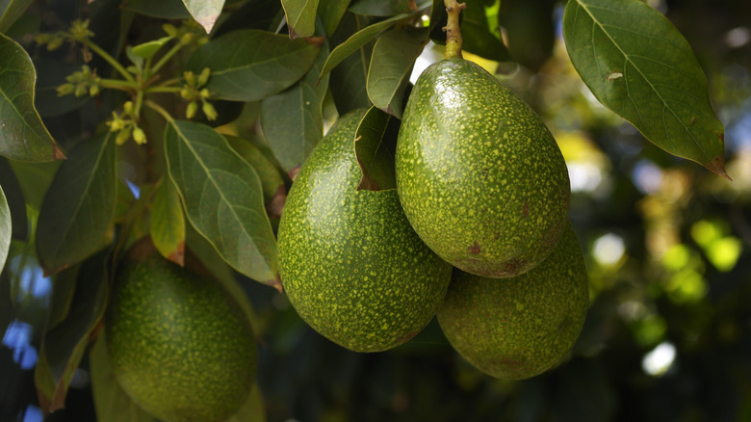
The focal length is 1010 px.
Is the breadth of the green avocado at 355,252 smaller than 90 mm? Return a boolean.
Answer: true
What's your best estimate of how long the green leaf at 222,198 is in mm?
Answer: 102
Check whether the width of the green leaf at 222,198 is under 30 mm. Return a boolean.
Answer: false
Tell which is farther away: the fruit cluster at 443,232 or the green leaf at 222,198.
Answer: green leaf
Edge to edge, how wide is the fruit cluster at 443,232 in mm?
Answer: 135
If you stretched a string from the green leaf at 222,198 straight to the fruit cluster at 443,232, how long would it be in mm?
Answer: 146
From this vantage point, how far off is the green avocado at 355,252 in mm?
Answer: 459
